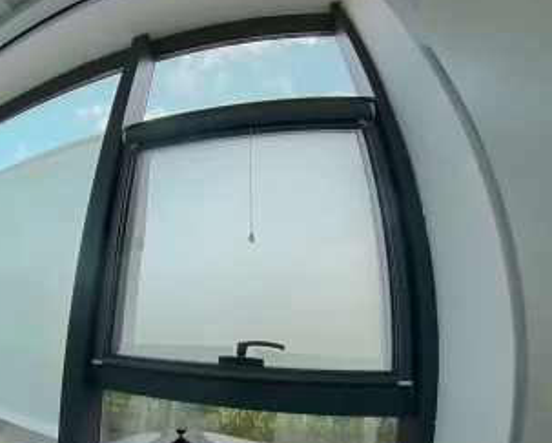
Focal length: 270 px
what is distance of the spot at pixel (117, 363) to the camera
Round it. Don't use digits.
twenty-two inches
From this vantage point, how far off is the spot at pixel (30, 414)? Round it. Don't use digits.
twenty inches
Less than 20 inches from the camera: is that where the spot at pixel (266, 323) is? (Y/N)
N
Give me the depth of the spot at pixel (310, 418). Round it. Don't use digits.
twenty-four inches
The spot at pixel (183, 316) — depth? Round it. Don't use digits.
twenty-eight inches
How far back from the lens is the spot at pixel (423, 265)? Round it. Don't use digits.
twenty-seven inches
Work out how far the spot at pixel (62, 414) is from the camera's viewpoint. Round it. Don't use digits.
eighteen inches
